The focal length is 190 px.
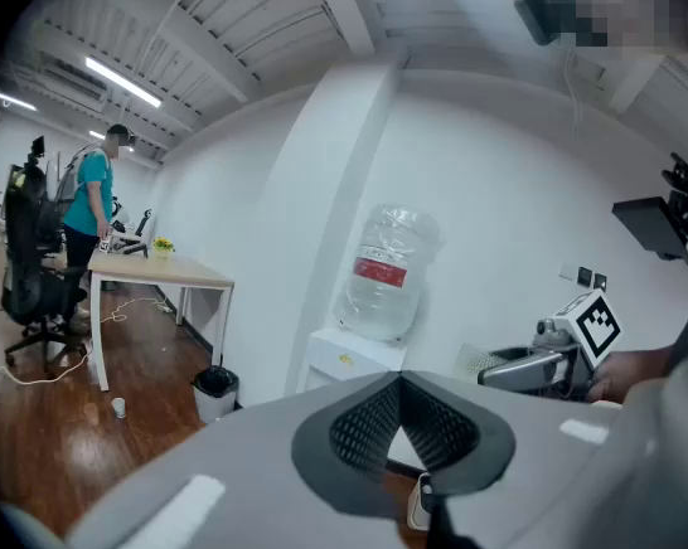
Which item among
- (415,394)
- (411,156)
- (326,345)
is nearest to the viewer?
(415,394)

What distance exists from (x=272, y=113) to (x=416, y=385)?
2.45 metres

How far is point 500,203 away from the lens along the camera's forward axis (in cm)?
71.7

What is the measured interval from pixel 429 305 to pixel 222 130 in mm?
3223

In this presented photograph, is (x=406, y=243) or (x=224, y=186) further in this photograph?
(x=224, y=186)

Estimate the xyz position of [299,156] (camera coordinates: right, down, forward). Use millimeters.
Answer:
(-277, -695, 1032)

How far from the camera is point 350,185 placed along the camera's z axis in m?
0.95

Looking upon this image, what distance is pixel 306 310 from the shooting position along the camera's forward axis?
0.90 metres

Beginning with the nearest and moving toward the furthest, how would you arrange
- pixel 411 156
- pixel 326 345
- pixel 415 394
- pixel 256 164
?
pixel 415 394 → pixel 326 345 → pixel 411 156 → pixel 256 164

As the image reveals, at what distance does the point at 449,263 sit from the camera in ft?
2.62

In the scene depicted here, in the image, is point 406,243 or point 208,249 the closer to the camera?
point 406,243

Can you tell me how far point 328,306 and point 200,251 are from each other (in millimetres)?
1635

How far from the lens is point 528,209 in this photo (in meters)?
0.65

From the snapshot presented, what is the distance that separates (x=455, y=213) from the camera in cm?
80.9

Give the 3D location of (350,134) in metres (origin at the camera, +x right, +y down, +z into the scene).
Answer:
(0.019, -0.766, 0.909)

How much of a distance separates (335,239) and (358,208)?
0.24m

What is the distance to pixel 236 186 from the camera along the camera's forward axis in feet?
5.39

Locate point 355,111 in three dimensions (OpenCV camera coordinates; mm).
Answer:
(43, -957, 923)

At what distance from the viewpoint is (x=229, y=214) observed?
161.3cm

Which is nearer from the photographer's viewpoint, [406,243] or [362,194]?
[406,243]

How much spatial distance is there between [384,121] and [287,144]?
25.16 inches

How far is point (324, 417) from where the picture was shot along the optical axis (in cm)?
6.1

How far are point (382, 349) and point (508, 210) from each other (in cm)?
87.8
